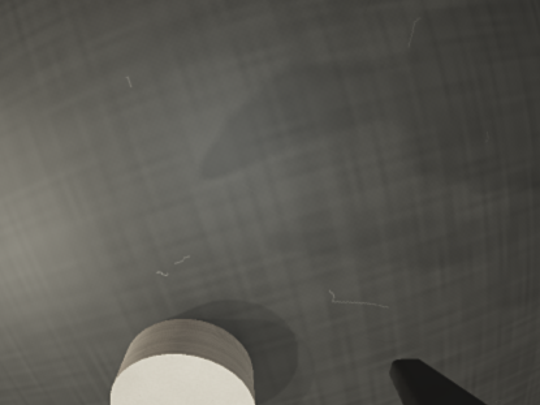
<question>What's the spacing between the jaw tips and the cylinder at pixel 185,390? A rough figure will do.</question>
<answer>0.06 m</answer>
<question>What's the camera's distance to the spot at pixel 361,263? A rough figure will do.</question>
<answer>0.14 m</answer>
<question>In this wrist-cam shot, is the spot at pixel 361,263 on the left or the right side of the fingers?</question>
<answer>right</answer>
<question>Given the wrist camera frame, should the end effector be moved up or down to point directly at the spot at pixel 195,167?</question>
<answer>up</answer>
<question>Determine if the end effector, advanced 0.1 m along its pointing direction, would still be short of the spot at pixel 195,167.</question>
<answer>no</answer>
